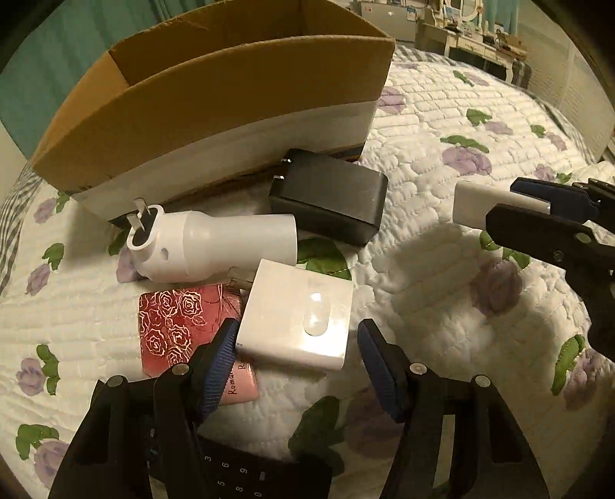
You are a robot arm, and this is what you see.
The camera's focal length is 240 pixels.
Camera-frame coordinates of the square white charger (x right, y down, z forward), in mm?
(-1, 23, 105)

